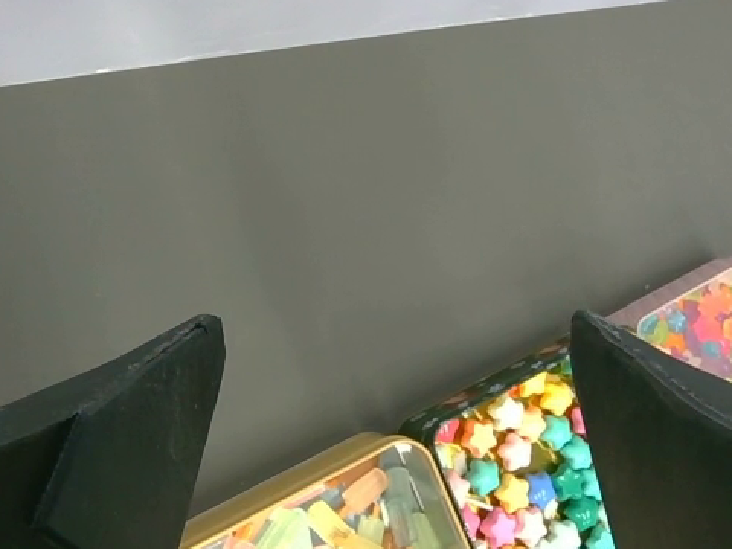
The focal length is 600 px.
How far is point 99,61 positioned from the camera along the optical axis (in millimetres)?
354

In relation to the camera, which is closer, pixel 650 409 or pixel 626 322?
pixel 650 409

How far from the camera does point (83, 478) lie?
87mm

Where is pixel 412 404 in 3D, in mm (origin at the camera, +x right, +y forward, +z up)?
(30, 389, -84)

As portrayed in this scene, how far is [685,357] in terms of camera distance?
0.462 m

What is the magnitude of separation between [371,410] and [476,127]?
0.735ft

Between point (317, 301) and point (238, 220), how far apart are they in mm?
71

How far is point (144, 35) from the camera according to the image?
1.131ft

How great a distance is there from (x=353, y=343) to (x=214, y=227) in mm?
113

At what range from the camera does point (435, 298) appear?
1.338 ft

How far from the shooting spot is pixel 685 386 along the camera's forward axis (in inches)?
3.64

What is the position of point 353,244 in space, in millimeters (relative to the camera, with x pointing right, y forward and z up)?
(-8, 396, 20)

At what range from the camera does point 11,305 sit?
325 mm

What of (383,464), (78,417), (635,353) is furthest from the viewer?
(383,464)

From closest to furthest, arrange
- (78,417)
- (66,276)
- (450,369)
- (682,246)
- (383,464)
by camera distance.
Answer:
(78,417)
(66,276)
(383,464)
(450,369)
(682,246)

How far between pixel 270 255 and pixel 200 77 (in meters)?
0.125

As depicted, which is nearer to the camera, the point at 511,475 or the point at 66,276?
the point at 66,276

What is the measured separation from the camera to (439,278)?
1.352 feet

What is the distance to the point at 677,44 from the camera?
1.778 ft

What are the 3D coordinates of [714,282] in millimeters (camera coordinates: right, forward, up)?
(291, 483, -7)

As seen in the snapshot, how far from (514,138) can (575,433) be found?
0.224m

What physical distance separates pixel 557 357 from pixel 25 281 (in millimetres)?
317

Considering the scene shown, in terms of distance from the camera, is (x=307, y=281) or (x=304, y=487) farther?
(x=307, y=281)
